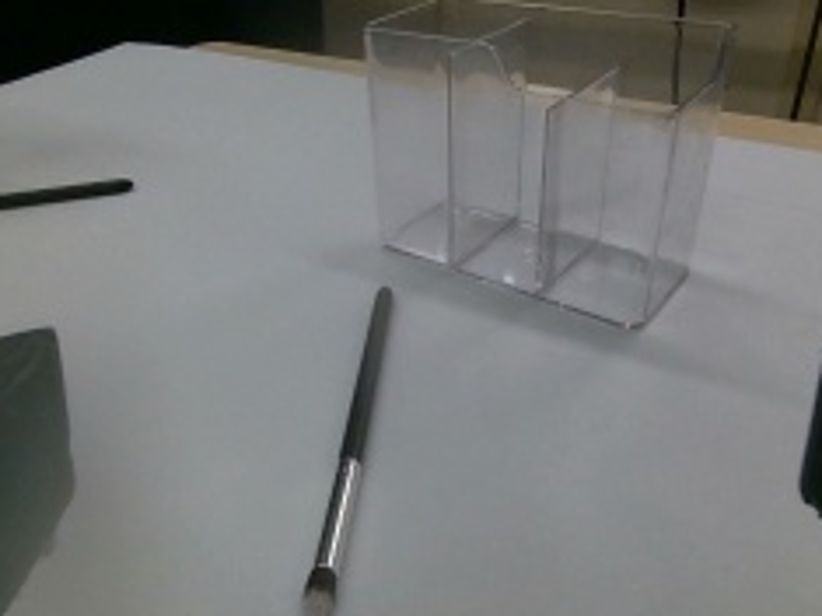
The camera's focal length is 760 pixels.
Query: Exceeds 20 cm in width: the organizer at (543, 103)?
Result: No
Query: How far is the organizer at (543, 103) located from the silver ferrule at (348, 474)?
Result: Around 14.3 cm
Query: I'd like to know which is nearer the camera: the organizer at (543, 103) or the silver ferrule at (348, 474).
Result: The silver ferrule
